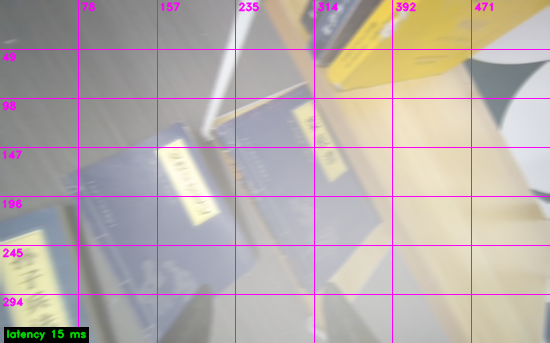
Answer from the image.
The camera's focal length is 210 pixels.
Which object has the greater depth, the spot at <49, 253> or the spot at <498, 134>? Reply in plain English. It would be the spot at <498, 134>.
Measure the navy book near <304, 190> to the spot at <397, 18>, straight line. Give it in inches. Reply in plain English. Around 6.8 inches, point to point.
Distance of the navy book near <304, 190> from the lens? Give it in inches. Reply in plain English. Close to 9.4 inches.
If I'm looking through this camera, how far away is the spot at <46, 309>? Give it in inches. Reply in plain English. I'd say 7.0 inches.
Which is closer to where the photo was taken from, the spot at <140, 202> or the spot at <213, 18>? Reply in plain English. The spot at <140, 202>.
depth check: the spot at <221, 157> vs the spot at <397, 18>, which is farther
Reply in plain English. Farther: the spot at <221, 157>
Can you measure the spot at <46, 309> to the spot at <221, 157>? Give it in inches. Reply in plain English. My estimate is 8.4 inches.
